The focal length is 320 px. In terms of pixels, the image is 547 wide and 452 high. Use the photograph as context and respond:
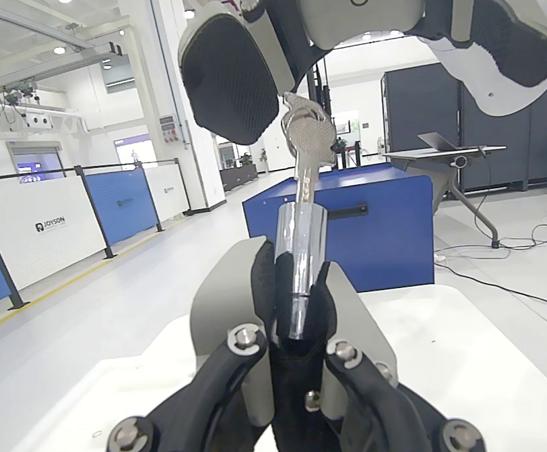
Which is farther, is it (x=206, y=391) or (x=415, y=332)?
(x=415, y=332)

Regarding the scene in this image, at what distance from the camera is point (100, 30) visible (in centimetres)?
580.5

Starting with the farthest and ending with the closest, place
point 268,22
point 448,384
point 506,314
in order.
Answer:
point 506,314 > point 448,384 > point 268,22

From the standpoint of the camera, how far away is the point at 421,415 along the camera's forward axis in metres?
0.070

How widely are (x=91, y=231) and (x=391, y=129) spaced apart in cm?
389.1

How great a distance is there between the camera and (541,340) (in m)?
1.230

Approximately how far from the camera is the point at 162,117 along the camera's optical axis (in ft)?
20.792

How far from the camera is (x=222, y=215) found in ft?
19.102

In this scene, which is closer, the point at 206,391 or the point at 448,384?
the point at 206,391

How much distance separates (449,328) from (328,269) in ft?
1.493

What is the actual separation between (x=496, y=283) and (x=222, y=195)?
19.739 ft

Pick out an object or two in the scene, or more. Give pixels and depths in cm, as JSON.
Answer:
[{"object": "chrome cylinder lock", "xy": [301, 245], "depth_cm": 12.4}, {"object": "silver key", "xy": [310, 141], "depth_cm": 15.0}, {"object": "blue cabinet", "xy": [356, 225], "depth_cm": 68.8}]

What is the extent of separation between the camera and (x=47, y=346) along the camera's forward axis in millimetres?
2042

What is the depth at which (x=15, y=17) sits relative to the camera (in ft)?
17.005

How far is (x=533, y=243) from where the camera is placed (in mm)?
2218

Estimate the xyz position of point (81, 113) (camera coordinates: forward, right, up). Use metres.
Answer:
(7.090, -3.917, 2.282)

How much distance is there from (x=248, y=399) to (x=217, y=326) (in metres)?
0.024

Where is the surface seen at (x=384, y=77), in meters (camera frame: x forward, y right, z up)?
(3.929, 1.316, 1.750)
